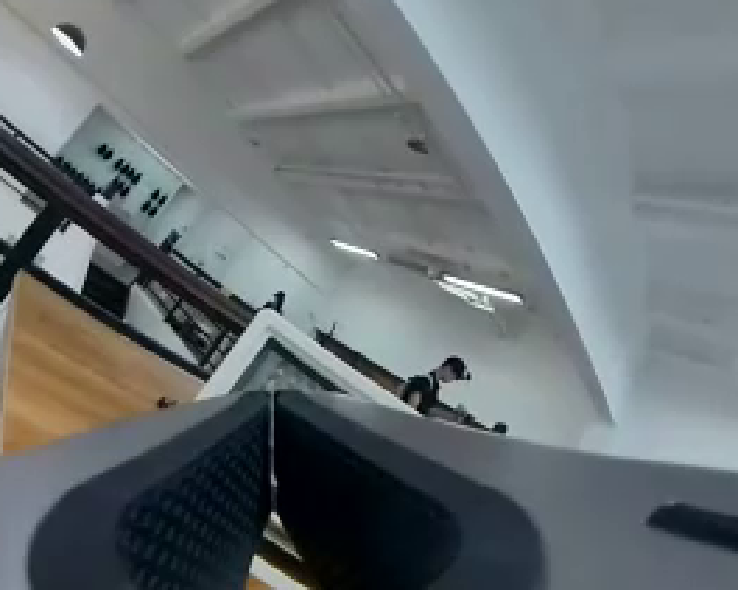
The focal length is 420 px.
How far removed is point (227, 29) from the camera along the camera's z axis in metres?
4.105

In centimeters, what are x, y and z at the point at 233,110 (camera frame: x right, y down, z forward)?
(-201.4, -278.8, 577.5)

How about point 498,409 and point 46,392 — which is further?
point 498,409

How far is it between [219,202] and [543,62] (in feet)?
17.682

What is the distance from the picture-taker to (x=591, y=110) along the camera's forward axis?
8.545 feet

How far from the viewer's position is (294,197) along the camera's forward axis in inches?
258.49

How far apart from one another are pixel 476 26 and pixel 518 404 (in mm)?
5044

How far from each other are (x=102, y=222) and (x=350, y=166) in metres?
5.074

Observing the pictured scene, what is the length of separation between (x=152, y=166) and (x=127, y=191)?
1.819 ft

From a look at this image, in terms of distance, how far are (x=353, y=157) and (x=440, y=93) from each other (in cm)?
399.3

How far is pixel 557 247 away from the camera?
2.490 metres

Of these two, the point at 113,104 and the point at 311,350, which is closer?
the point at 311,350

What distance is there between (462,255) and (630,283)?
7.697 feet

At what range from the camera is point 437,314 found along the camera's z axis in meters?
6.530

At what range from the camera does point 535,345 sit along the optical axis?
583.8 centimetres

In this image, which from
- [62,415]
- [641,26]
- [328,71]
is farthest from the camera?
[328,71]

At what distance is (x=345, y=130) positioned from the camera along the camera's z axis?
4904 mm

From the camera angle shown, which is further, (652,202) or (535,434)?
(535,434)

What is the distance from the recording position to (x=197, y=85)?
5.417 metres

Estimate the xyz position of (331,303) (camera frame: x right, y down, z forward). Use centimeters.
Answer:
(-63.1, 15.3, 731.2)

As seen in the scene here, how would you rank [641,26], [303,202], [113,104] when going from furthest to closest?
[303,202], [113,104], [641,26]

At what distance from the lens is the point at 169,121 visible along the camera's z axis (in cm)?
538.1

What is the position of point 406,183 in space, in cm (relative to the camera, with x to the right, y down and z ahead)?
(49.1, -134.9, 514.2)
